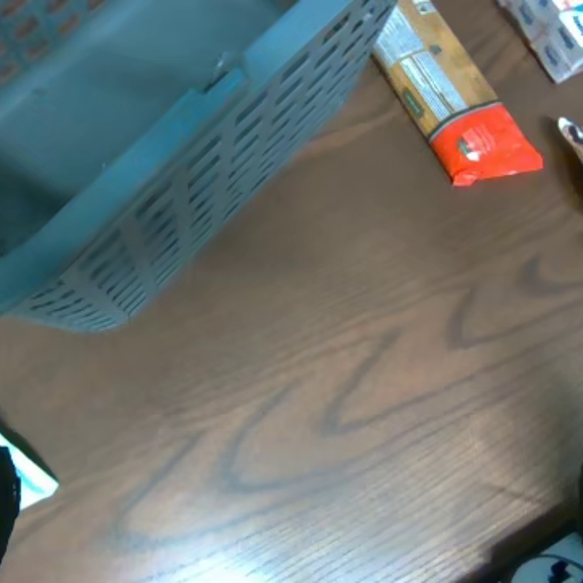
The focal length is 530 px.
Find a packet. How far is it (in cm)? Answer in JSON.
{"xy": [480, 144], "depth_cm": 48.5}
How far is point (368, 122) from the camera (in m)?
0.524
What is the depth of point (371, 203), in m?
0.500
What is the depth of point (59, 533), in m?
0.404
